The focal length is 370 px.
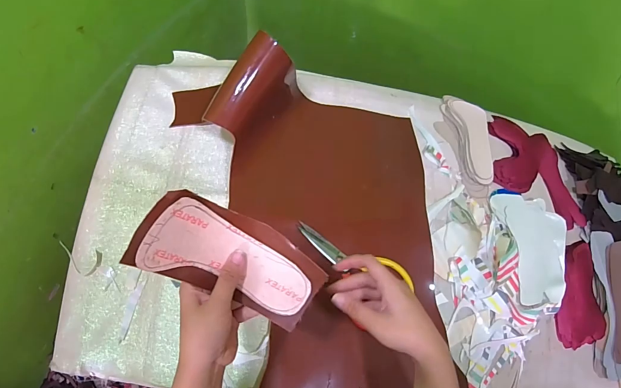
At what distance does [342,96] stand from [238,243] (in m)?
0.438

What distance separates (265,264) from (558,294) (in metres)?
0.526

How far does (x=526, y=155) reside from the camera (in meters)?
0.693

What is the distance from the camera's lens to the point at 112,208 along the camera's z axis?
1.836 feet

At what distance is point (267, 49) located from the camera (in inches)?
20.29

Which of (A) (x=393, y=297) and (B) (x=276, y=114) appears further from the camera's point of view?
(B) (x=276, y=114)

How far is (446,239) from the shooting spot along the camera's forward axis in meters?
0.604

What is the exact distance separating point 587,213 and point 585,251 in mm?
83

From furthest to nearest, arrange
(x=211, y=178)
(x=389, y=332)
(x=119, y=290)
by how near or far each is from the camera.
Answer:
(x=211, y=178) > (x=119, y=290) > (x=389, y=332)

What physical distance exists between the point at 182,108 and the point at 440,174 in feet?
1.624

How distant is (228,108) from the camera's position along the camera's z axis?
53.0 cm

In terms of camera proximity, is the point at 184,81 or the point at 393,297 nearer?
the point at 393,297

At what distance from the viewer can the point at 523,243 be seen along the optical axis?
591 millimetres

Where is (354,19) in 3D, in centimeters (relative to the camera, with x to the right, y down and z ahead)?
(14.6, -55.4, 106.9)

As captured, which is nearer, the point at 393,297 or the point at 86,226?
the point at 393,297

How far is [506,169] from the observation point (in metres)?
0.672

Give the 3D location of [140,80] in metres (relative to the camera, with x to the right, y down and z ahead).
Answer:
(-0.330, -0.237, 0.659)

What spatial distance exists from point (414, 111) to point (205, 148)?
1.325 ft

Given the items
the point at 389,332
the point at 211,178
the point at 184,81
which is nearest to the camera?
the point at 389,332

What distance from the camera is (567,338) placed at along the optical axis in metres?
0.538

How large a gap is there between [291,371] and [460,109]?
57.4 centimetres

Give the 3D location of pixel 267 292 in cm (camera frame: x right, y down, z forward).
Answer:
(-4.1, 9.4, 34.5)

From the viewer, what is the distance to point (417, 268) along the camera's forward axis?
560mm
